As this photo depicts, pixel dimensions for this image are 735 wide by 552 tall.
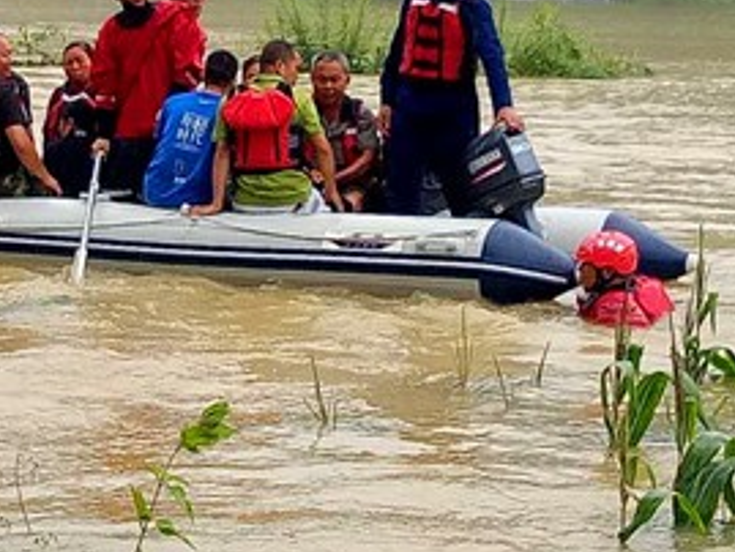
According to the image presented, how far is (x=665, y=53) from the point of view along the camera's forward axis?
3067 centimetres

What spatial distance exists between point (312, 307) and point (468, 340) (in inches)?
34.0

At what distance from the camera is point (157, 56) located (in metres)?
10.5

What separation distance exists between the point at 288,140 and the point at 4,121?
1314 millimetres

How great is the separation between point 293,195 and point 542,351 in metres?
1.67

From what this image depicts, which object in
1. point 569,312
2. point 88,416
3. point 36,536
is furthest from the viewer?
point 569,312

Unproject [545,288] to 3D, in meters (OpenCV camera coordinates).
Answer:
(0.71, 0.05, 9.78)

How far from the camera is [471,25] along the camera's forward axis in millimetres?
10036

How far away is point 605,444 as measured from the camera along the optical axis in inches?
287

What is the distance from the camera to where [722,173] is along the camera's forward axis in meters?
15.5

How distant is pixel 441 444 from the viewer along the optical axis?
7270 mm

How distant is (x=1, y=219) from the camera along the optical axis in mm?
10504

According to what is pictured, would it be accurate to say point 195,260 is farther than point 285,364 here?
Yes

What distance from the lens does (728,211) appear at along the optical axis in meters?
13.5

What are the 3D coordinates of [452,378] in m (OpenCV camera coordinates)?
(0.29, 0.35, 8.37)

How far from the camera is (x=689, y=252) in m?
11.9

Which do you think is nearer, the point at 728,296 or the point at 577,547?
the point at 577,547

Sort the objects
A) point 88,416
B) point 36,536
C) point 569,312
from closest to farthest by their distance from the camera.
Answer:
point 36,536 → point 88,416 → point 569,312

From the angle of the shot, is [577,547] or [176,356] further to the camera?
[176,356]

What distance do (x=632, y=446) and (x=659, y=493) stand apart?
1.76ft

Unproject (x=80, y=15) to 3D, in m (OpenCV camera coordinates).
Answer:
(-4.72, -4.30, 39.72)

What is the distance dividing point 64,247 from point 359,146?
4.52 ft

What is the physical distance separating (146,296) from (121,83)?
4.04 feet
